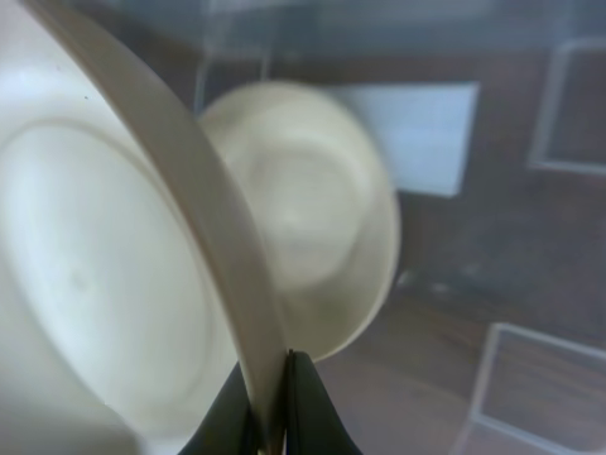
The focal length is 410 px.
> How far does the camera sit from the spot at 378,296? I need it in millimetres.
312 mm
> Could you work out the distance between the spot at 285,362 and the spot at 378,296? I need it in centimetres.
23.2 cm
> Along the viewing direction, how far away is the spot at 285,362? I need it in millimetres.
88 mm
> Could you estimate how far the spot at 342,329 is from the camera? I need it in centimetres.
31.8 cm
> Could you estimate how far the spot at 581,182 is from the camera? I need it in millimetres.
252 mm
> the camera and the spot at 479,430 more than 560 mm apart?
No
